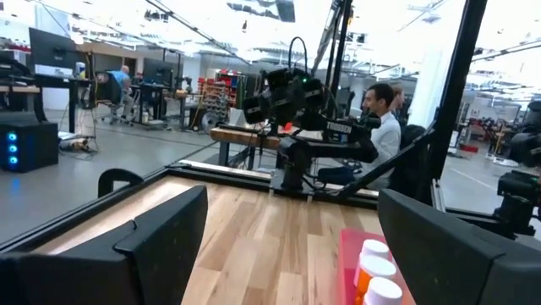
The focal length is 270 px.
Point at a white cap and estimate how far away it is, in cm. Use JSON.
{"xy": [382, 289], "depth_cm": 31.2}
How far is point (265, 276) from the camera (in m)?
0.421
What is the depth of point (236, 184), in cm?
80.6
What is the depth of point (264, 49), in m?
4.888
